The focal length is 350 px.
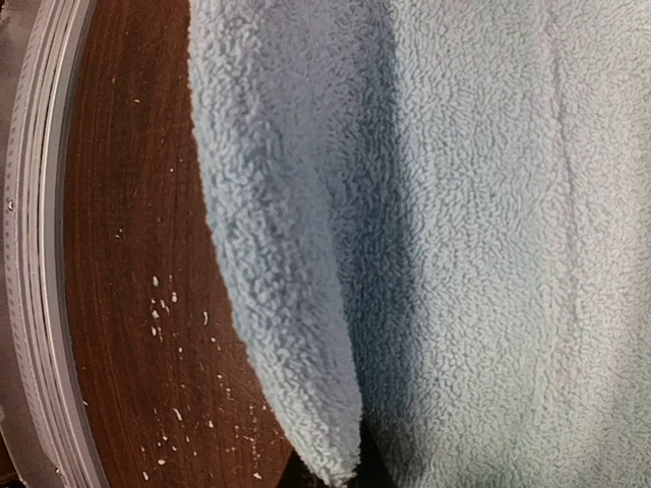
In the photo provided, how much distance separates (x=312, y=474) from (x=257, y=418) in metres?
0.062

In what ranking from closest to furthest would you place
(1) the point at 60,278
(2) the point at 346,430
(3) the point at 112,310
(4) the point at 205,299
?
(2) the point at 346,430, (4) the point at 205,299, (3) the point at 112,310, (1) the point at 60,278

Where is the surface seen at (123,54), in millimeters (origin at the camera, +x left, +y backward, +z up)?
(113, -145, 102)

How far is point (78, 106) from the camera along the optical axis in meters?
0.166

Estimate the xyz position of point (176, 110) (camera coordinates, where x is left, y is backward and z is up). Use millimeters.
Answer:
(64, -126, 55)

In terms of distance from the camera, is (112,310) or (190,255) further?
(112,310)

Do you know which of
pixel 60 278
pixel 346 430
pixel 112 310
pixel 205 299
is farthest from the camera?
pixel 60 278

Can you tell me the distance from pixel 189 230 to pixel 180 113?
4.9 cm

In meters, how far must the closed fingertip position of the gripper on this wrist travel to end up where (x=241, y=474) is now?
0.069

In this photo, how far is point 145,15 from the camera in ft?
0.454

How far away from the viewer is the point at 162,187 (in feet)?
0.428

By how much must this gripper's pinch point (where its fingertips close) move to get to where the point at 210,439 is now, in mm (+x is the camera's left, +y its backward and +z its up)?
(55, -36, -32)

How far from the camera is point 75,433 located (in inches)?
7.87

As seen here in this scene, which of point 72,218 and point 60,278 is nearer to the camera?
point 72,218

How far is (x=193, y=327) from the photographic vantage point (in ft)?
0.415

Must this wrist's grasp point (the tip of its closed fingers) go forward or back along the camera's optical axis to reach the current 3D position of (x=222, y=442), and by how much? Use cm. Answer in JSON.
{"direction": "forward", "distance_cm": 3.4}

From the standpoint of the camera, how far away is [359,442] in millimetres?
72

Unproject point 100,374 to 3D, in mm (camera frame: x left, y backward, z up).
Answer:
(138, -165, -80)

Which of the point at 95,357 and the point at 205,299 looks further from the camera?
the point at 95,357

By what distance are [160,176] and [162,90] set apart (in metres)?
0.040

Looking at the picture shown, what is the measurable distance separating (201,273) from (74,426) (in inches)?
8.84

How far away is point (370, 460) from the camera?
65 millimetres

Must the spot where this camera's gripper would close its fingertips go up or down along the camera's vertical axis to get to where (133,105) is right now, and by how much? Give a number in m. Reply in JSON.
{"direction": "up", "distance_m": 0.121}

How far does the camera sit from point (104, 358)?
0.161 meters

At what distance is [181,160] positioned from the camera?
0.412 ft

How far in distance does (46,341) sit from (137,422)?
131mm

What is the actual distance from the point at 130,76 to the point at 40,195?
13.4 cm
